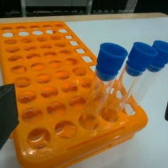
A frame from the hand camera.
closer: point x=162, y=11 or the orange rack at x=44, y=80: The orange rack at x=44, y=80.
closer: point x=77, y=89 or point x=131, y=40: Point x=77, y=89.
closer: point x=105, y=36 or point x=34, y=111: Point x=34, y=111.
closer: point x=80, y=137 or point x=143, y=41: Point x=80, y=137.
